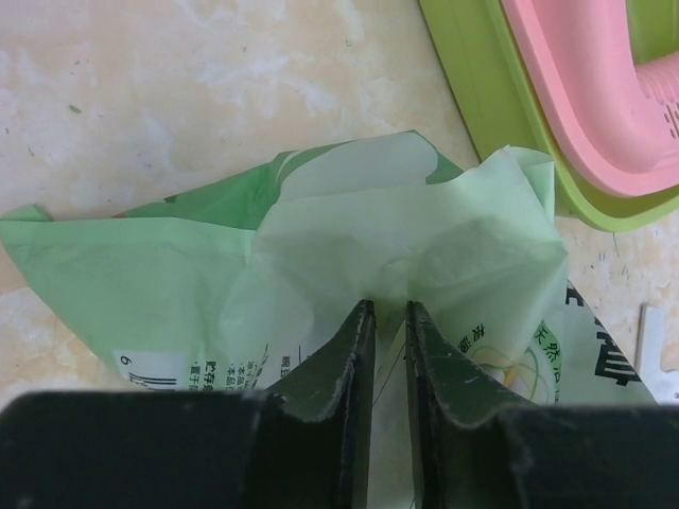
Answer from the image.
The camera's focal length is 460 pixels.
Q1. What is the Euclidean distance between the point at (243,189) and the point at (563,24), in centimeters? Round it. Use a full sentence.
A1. As the crow flies, the point at (243,189) to the point at (563,24) is 17 cm.

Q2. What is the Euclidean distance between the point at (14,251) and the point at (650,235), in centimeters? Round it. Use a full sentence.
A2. As the crow flies, the point at (14,251) to the point at (650,235) is 47 cm.

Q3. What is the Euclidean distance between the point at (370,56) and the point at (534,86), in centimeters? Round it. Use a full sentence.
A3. As the crow flies, the point at (370,56) to the point at (534,86) is 11 cm.

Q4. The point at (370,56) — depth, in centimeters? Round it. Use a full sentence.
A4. The estimated depth of the point at (370,56) from the camera is 28 cm.

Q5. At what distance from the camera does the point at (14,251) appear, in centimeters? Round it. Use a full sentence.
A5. From where the picture was taken, the point at (14,251) is about 20 cm away.

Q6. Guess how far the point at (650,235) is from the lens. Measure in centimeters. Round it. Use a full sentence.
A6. Judging by eye, the point at (650,235) is 40 cm from the camera.

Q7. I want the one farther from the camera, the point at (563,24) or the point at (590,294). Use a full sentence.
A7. For the point at (563,24) versus the point at (590,294), the deeper object is the point at (590,294).

